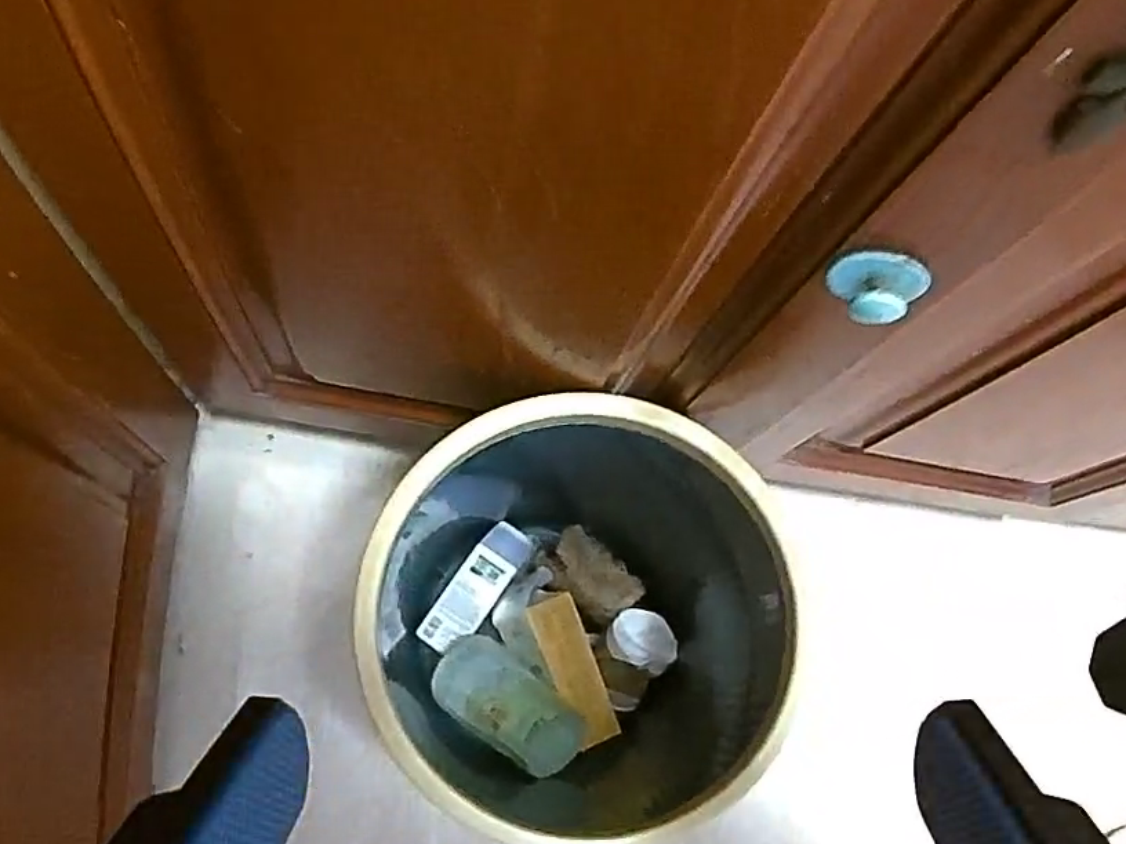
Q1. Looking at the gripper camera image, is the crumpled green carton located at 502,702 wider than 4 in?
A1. no

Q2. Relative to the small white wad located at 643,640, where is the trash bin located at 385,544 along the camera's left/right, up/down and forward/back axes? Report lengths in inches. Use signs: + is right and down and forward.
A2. -5.1, -3.2, -7.9

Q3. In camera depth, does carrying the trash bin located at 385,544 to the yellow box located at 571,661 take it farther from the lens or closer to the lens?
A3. farther

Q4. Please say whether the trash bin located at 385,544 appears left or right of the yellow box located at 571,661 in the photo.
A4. left

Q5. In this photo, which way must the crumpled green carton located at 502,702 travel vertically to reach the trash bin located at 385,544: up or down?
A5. up

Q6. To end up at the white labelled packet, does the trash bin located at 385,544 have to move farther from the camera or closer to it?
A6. farther

